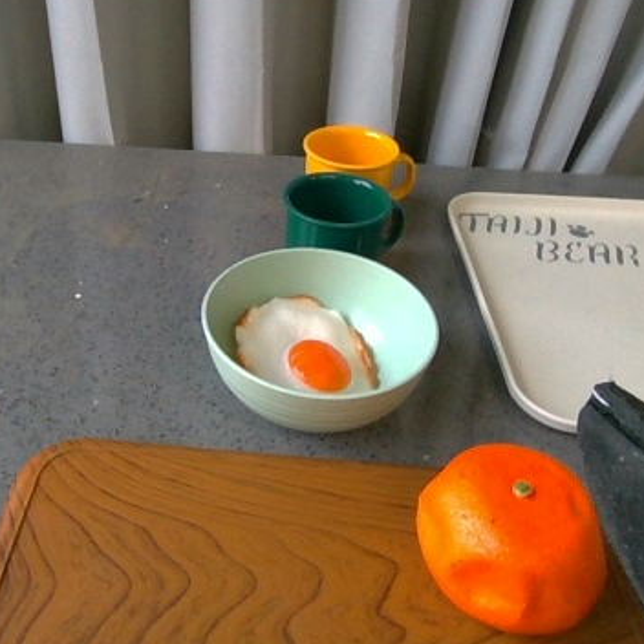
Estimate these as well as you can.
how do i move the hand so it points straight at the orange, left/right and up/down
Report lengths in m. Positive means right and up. 0.104, -0.162
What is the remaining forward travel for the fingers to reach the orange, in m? 0.113
